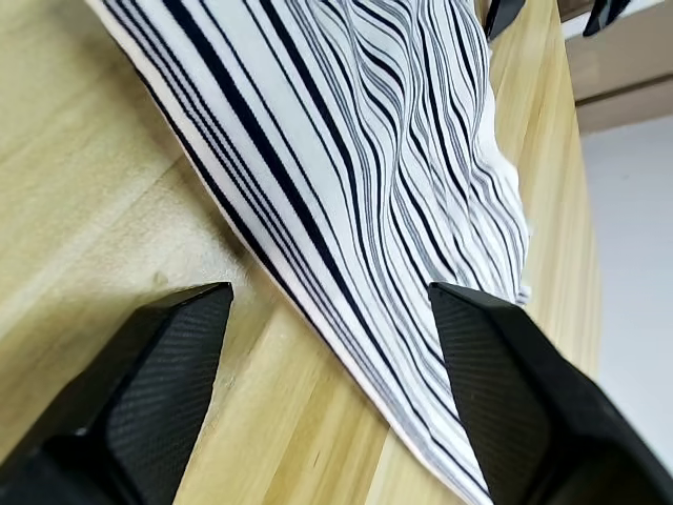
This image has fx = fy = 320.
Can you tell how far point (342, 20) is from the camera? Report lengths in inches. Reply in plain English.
Measured from the camera, point (342, 20) is 5.0 in away.
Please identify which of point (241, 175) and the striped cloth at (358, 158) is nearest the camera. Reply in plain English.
Looking at point (241, 175) and the striped cloth at (358, 158), the camera sits closer to point (241, 175).
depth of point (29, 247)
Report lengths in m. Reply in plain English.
Point (29, 247) appears at a camera distance of 0.071 m.
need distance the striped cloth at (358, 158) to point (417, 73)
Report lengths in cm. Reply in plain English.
From the striped cloth at (358, 158) to point (417, 73) it is 8.4 cm.
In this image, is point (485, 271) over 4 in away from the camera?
Yes.
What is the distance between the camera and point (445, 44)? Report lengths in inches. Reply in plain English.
Point (445, 44) is at a depth of 7.8 in.
